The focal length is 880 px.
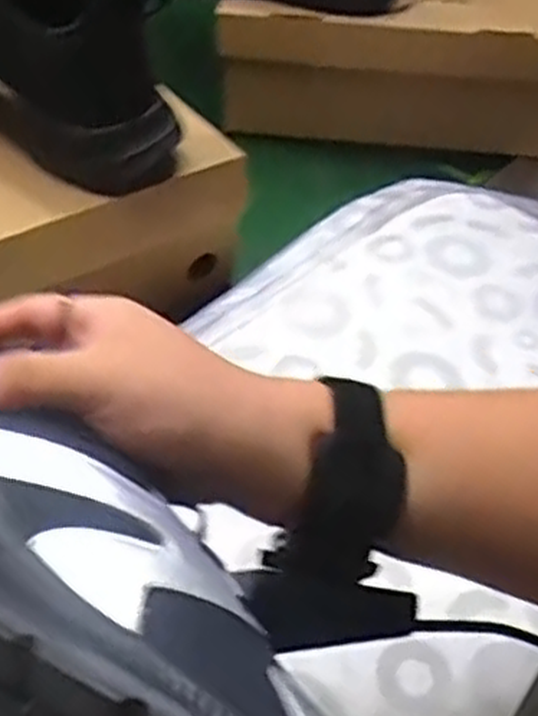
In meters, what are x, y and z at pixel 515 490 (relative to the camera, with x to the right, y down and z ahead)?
(0.089, 0.048, 0.319)

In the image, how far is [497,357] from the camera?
0.570 m

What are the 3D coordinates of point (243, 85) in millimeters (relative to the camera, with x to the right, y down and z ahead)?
(-22, -234, 739)

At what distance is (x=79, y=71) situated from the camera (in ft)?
1.641

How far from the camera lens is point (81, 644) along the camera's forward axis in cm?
23.8

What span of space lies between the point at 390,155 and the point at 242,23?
0.188m

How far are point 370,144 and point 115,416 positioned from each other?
1.791ft

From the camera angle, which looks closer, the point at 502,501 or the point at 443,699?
the point at 502,501

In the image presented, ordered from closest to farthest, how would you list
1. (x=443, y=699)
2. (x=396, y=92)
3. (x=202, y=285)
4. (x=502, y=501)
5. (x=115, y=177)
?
1. (x=502, y=501)
2. (x=443, y=699)
3. (x=115, y=177)
4. (x=202, y=285)
5. (x=396, y=92)

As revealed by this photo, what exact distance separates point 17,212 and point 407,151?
0.406 meters

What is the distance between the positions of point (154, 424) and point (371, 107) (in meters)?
0.520

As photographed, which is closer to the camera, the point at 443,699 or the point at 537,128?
the point at 443,699

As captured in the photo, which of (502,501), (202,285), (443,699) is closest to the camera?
(502,501)

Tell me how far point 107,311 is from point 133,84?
0.225 meters

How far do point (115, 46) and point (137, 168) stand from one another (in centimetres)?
7.7

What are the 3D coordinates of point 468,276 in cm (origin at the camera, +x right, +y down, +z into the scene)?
(14.1, -5.8, 61.5)

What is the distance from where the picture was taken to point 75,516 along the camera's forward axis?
281 millimetres

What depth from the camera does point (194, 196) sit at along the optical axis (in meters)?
0.582

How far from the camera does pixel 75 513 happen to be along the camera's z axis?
0.920ft

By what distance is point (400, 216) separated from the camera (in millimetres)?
652

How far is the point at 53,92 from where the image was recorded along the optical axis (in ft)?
1.664

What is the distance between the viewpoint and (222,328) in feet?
1.885

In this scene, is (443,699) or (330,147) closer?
(443,699)
